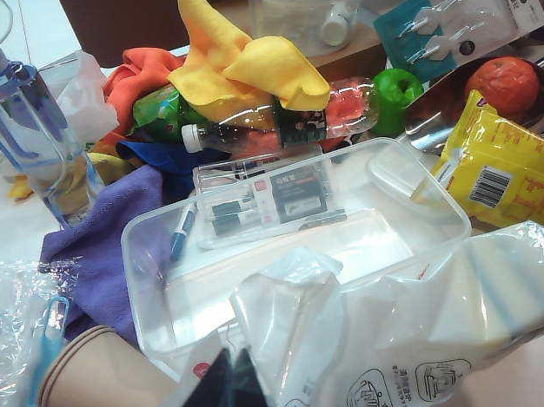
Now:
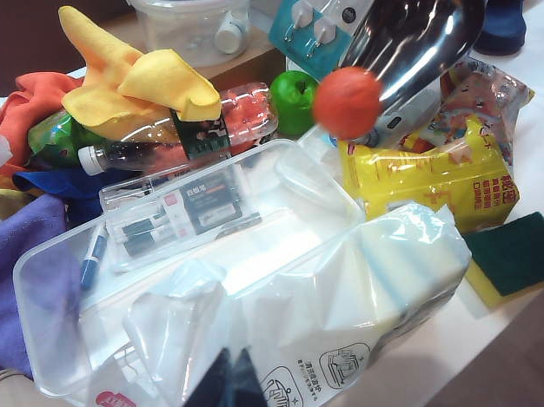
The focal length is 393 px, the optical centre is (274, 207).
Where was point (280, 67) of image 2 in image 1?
[381, 64]
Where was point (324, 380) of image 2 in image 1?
[416, 391]
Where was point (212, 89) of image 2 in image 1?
[322, 80]
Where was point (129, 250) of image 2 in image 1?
[216, 229]
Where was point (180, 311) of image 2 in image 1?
[285, 297]
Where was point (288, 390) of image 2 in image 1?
[379, 394]
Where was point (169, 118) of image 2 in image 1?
[272, 105]
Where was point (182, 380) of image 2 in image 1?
[283, 364]
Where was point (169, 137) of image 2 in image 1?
[264, 124]
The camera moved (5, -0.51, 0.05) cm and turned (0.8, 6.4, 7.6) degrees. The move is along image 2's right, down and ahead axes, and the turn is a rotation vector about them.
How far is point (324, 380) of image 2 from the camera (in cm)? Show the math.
Match in image 1: (416, 391)
Lens distortion: small
Corrected for the turn = (416, 391) rotated by (-0.8, -6.4, -7.6) degrees = (391, 374)
Parallax in x = 391 - 324 = 67 px
Pixels from centre = 391 - 274 = 117 px
Depth = (focal length * move right - pixels from centre * move ahead) / parallax = (393 * 5 - 117 * 0.05) / 67 = (1965 - 5.85) / 67 = 1959.15 / 67 = 29.2 cm
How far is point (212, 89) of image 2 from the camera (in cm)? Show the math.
Match in image 1: (322, 80)
Lens distortion: small
Corrected for the turn = (322, 80) rotated by (-0.8, -6.4, -7.6) degrees = (261, 84)
Parallax in x = 261 - 212 = 49 px
Pixels from centre = 261 - 274 = -13 px
Depth = (focal length * move right - pixels from centre * move ahead) / parallax = (393 * 5 - (-13) * 0.05) / 49 = (1965 - (-0.65)) / 49 = 1965.65 / 49 = 40.1 cm
